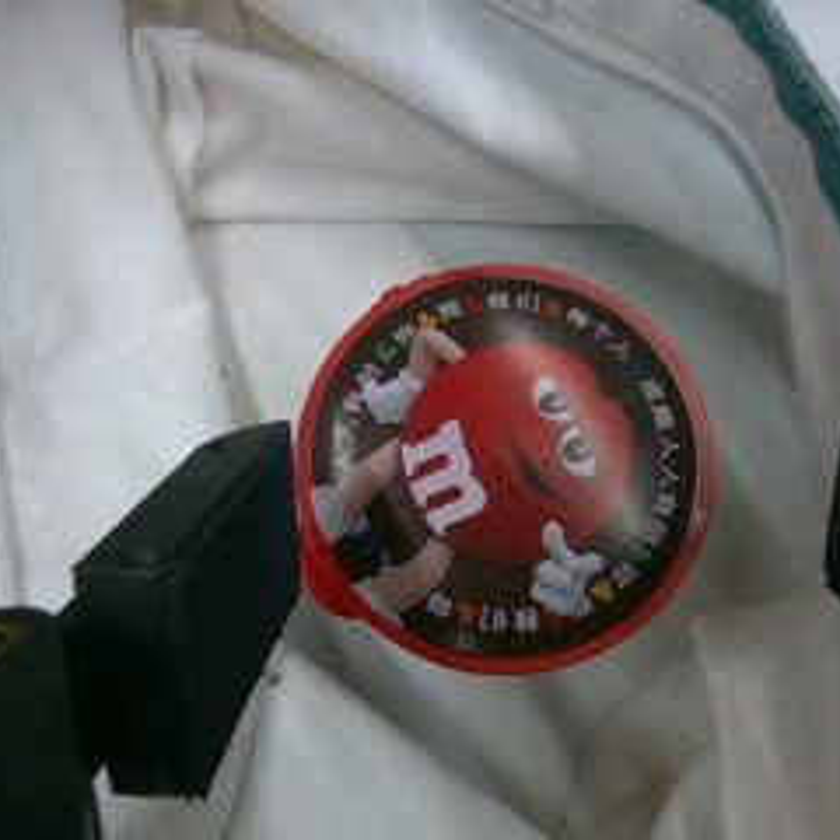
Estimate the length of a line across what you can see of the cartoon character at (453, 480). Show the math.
Actual size ~ 3.9 cm
Edges: (355, 467), (618, 504)
Size in the image = sqrt((618 - 355)**2 + (504 - 467)**2) = 266 px
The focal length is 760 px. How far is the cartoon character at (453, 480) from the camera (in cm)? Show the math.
Depth = focal length * actual size / size in the image = 760 * 3.9 / 266 = 11.1 cm
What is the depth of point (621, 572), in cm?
11.1
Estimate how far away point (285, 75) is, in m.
0.18
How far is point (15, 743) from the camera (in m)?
0.05
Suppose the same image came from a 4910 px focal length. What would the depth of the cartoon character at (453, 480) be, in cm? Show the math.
Depth = focal length * actual size / size in the image = 4910 * 3.9 / 266 = 72.0 cm
